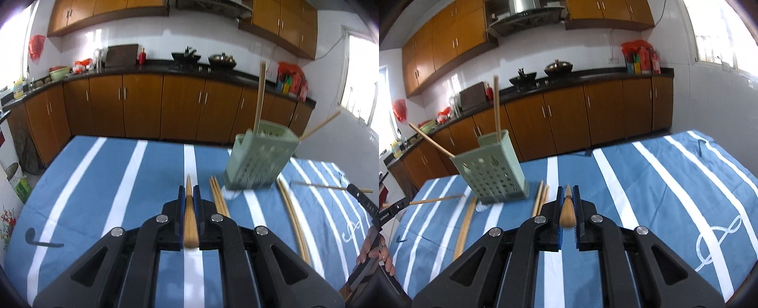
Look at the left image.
[request] Depth of the spot at pixel (225, 69) minus depth of the spot at pixel (185, 181)?
A. 87.5 in
B. 39.5 in
C. 58.8 in
D. 130.1 in
[reply] B
[request] What is the true 3D distance from the green perforated utensil holder at (259, 161) to the blue striped tablecloth at (106, 190)?
A. 27.9 in
B. 18.0 in
C. 7.5 in
D. 11.6 in
[reply] D
[request] What's the depth of the spot at pixel (130, 75) in this frame?
A. 174.4 in
B. 41.4 in
C. 85.0 in
[reply] B
[request] Can you estimate how far the spot at pixel (199, 161) is from the spot at pixel (234, 128)?
A. 217.8 in
B. 103.2 in
C. 48.9 in
[reply] C
[request] What's the z-distance of the green perforated utensil holder at (259, 161) from the camera?
A. 28.2 in
B. 16.6 in
C. 48.0 in
D. 9.7 in
[reply] D
